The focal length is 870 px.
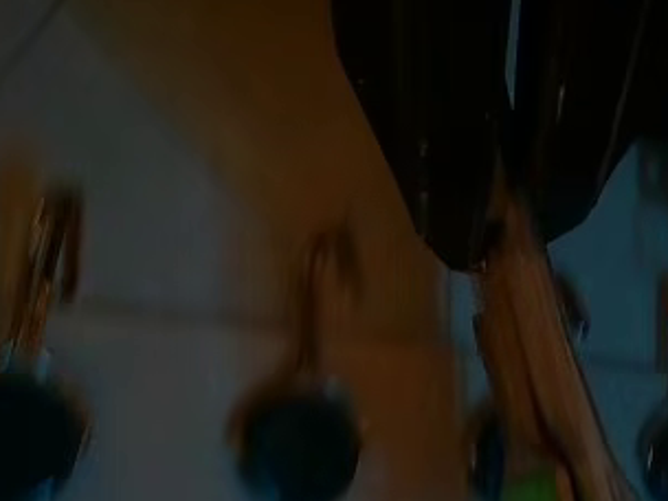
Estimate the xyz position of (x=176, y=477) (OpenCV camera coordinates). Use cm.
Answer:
(-2.4, 3.5, 13.4)

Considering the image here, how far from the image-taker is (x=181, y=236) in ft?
0.457

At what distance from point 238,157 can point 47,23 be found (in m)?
0.033

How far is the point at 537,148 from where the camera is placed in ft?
0.283

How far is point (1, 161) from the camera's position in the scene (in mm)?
131

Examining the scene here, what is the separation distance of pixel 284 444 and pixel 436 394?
0.029 metres

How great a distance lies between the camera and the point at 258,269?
143mm

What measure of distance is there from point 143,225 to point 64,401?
29 mm

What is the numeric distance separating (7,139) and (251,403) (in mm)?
53

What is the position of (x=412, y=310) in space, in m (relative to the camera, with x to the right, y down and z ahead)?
(0.014, 0.011, 0.153)

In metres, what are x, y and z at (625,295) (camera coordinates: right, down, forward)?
(0.059, 0.009, 0.171)

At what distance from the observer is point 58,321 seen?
13.0cm

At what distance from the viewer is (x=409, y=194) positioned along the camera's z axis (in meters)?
0.094

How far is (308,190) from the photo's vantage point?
14.8 cm

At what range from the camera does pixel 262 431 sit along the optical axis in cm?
14.0

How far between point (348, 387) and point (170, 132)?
5.0cm

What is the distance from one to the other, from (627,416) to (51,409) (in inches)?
4.25

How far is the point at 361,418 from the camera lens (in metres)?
0.146
